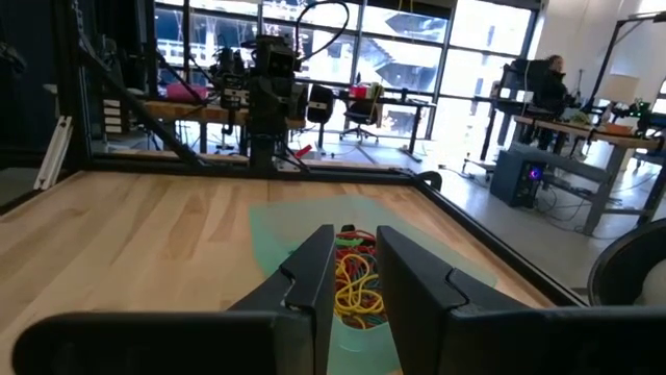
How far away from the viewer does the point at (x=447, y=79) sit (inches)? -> About 187 inches
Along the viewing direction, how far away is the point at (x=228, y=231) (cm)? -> About 51 centimetres
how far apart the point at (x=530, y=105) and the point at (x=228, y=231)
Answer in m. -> About 3.89 metres
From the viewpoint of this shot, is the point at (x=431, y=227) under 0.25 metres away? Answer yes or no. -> No
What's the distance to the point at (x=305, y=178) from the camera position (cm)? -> About 77 centimetres
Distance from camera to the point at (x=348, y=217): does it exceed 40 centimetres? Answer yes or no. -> Yes
